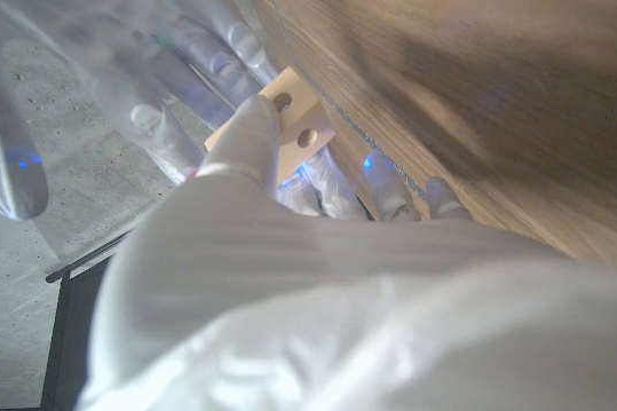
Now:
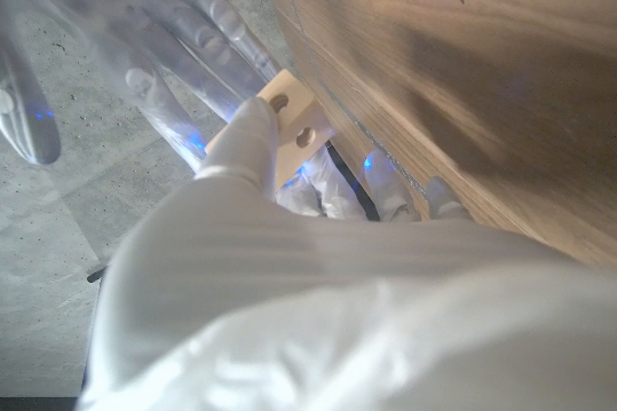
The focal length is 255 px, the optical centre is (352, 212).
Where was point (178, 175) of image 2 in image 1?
[145, 166]
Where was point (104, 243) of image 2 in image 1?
[65, 240]
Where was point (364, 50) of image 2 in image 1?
[339, 24]
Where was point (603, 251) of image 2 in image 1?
[574, 213]
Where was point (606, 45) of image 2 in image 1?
out of view
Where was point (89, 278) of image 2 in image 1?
[48, 279]
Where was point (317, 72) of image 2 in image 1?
[293, 55]
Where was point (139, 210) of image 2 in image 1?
[103, 203]
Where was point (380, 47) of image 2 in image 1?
[355, 18]
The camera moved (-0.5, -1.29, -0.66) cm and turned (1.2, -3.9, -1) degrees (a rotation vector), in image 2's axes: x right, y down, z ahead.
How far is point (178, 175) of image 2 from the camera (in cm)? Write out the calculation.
In image 1: (145, 166)
Lens distortion: small
With the camera's turn undone = (145, 166) rotated by (-1.2, 3.9, 1) degrees = (174, 170)
Shift in y = 170 - 175 = -5 px, too small to triangulate
Depth ≈ 73.7 cm
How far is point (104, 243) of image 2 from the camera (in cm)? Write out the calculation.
In image 1: (65, 240)
Lens distortion: small
With the camera's turn undone = (65, 240) rotated by (-1.2, 3.9, 1) degrees = (101, 239)
Shift in y = 239 - 243 = -4 px, too small to triangulate
Depth ≈ 75.8 cm
